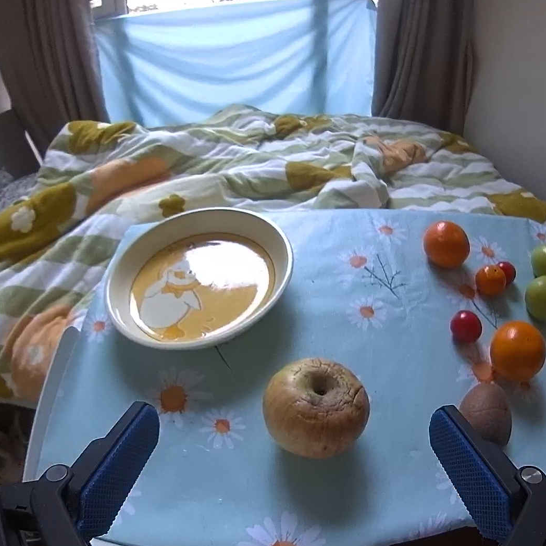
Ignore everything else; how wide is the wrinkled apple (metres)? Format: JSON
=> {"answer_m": 0.07}
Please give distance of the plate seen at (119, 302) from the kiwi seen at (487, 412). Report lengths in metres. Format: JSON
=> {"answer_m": 0.35}
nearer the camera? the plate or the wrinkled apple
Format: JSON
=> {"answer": "wrinkled apple"}
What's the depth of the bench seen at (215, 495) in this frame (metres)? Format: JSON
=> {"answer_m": 0.21}
